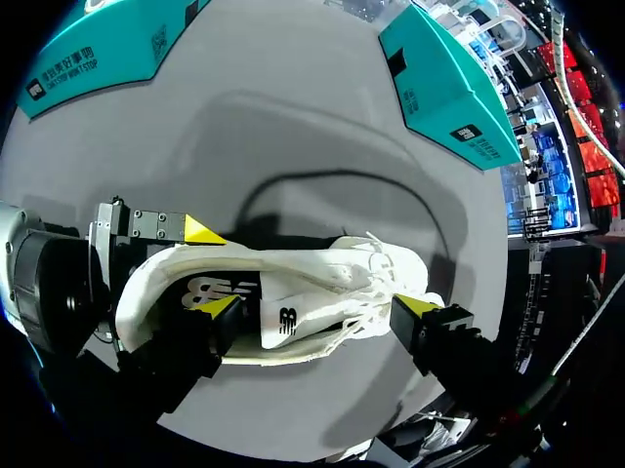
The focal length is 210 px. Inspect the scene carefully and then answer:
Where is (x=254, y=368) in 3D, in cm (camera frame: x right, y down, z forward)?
(-6.9, 15.9, 18.1)

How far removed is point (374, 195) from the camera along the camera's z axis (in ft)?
0.860

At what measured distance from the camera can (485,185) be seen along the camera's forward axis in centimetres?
44.8

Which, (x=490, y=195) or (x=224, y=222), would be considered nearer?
(x=224, y=222)

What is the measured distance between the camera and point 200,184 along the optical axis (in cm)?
18.0

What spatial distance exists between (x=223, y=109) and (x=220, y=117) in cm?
1.1

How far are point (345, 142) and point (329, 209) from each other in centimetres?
9.3

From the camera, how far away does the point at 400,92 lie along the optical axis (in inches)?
11.92

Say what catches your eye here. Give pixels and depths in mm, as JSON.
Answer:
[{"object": "insole", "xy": [207, 289], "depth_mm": 135}]

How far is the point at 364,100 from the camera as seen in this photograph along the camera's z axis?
276 millimetres

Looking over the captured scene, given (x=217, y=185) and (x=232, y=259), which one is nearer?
(x=232, y=259)

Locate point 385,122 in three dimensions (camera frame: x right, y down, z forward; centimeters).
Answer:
(10.8, -16.2, 28.7)

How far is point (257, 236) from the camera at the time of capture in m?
0.199

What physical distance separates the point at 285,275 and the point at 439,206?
0.318 metres

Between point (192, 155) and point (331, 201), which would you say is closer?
point (192, 155)

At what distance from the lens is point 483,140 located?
28.9 centimetres

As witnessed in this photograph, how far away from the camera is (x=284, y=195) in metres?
0.214

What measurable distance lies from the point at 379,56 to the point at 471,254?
0.480 meters
